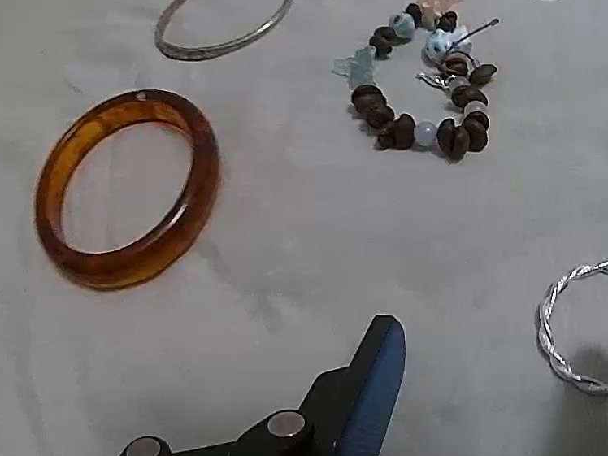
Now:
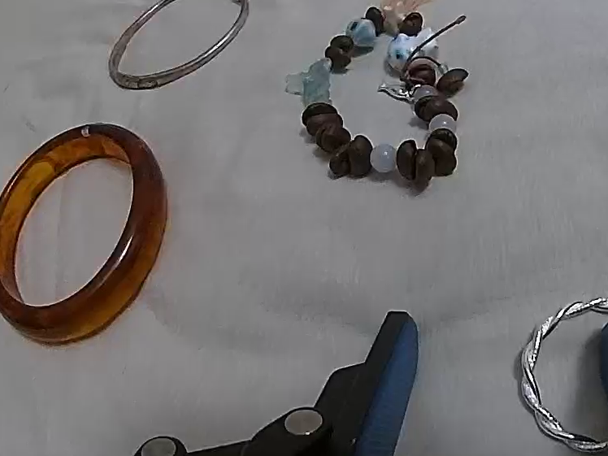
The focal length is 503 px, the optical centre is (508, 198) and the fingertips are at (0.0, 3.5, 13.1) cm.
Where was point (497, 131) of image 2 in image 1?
[520, 120]
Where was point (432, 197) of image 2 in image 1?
[466, 167]
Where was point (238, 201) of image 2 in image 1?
[291, 167]
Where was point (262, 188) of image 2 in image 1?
[314, 157]
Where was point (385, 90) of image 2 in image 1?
[423, 78]
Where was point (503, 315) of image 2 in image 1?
[524, 268]
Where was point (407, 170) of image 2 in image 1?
[446, 144]
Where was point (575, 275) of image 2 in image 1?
[584, 239]
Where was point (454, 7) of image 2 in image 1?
[484, 9]
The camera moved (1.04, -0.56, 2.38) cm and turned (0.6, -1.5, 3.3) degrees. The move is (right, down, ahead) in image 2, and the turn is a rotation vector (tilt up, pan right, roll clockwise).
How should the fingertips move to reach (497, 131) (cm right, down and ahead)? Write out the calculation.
In image 1: (520, 120)
Lens distortion: small
With the camera's turn undone = (520, 120) rotated by (-0.6, 1.5, -3.3) degrees = (529, 124)
Parallax in x = 529 - 497 = 32 px
Pixels from centre = 529 - 508 = 21 px
Depth = (focal length * move right - pixels from centre * move ahead) / parallax = (503 * 1.04 - 21 * 2.38) / 32 = (523.12 - 49.98) / 32 = 473.14 / 32 = 14.8 cm
Right of the camera = (x - centre x) * depth / focal length = (497 - 508) * 14.8 / 503 = -0.3 cm
Down from the camera = (y - centre y) * depth / focal length = (131 - 198) * 14.8 / 503 = -2.0 cm
Offset = (right, down, depth) - fingertips = (-0.3, -2.0, 14.8) - (0.0, 3.5, 13.1) = (-0.3, -5.5, 1.7) cm
If I closed now, would that point be between the fingertips? no
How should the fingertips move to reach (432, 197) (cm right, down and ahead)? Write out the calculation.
In image 1: (466, 167)
Lens distortion: small
With the camera's turn undone = (466, 167) rotated by (-0.6, 1.5, -3.3) degrees = (478, 174)
Parallax in x = 478 - 432 = 46 px
Pixels from centre = 478 - 508 = -30 px
Depth = (focal length * move right - pixels from centre * move ahead) / parallax = (503 * 1.04 - (-30) * 2.38) / 46 = (523.12 - (-71.4)) / 46 = 594.52 / 46 = 12.9 cm
Right of the camera = (x - centre x) * depth / focal length = (432 - 508) * 12.9 / 503 = -1.9 cm
Down from the camera = (y - centre y) * depth / focal length = (197 - 198) * 12.9 / 503 = 0.0 cm
Offset = (right, down, depth) - fingertips = (-1.9, 0.0, 12.9) - (0.0, 3.5, 13.1) = (-1.9, -3.5, -0.2) cm
If I closed now, would that point be between the fingertips? no
